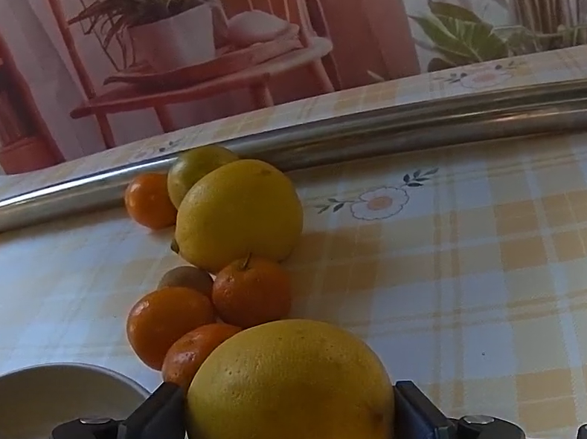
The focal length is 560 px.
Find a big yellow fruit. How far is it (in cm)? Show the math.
Pixel: (291, 413)
Endpoints: (187, 416), (393, 416)
Apparent span = 393 - 187 = 206 px
Actual span ~ 4.7 cm
Distance from the camera = focal length * actual span / apparent span = 560 * 4.7 / 206 = 12.8 cm
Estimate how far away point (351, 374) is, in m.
0.123
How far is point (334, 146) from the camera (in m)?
0.325
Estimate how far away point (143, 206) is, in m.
0.343
